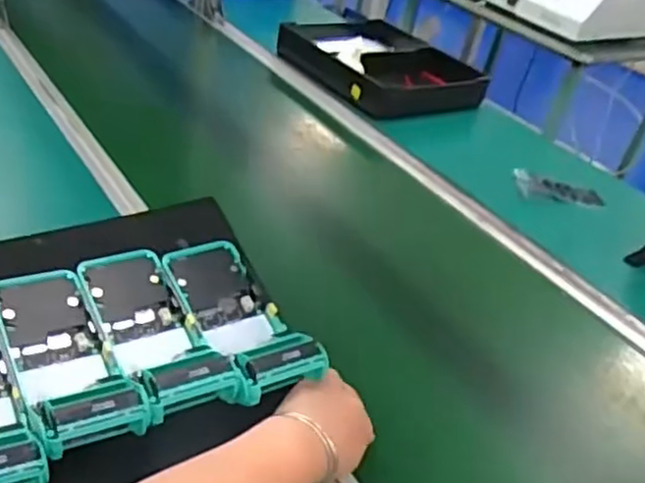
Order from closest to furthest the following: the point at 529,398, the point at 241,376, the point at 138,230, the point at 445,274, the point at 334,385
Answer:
the point at 241,376 < the point at 334,385 < the point at 138,230 < the point at 529,398 < the point at 445,274

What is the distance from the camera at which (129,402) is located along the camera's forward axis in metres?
0.465

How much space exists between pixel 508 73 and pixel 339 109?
1.618 m

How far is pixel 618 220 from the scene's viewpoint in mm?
985

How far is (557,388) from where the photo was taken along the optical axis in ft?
2.485

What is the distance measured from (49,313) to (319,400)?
0.747 feet

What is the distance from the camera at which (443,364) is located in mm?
782

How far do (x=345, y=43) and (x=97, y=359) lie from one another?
86.9cm

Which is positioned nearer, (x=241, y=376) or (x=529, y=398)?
(x=241, y=376)

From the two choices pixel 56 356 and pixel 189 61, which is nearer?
pixel 56 356

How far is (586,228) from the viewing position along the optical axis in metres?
0.971

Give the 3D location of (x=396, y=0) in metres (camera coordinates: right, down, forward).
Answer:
(0.229, -0.777, 2.428)

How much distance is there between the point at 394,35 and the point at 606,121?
116.1 cm

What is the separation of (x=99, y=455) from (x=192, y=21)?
46.68 inches

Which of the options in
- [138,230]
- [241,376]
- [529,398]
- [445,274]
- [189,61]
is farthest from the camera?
[189,61]

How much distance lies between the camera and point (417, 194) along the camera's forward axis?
3.255ft

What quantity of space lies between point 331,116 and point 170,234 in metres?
0.567

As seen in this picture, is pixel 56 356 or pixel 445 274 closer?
pixel 56 356

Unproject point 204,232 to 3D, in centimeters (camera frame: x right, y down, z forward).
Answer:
(-11.4, -0.9, 66.7)

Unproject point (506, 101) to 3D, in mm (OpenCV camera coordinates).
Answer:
(635, -480, 2617)

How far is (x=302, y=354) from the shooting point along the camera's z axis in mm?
542

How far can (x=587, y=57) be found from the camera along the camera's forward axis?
5.919 feet

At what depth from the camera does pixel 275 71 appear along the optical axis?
1.289m
